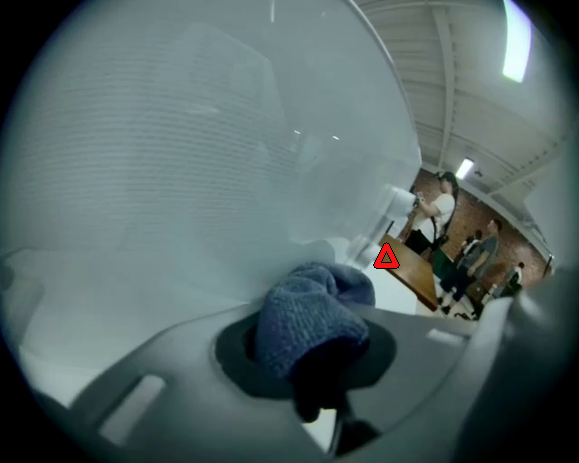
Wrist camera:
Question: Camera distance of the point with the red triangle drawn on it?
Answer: 0.552 metres

